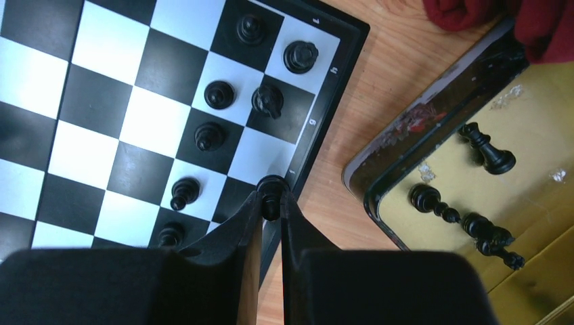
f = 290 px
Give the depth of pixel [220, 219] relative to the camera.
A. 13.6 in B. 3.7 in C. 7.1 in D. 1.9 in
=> C
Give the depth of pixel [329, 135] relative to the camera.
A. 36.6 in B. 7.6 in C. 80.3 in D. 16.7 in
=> B
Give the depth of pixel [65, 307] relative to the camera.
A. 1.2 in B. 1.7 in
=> A
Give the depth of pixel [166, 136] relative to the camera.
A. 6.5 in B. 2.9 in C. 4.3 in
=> A
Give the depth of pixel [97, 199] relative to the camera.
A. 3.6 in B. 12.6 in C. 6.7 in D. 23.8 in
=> C
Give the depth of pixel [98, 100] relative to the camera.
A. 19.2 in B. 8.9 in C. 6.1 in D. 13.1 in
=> C
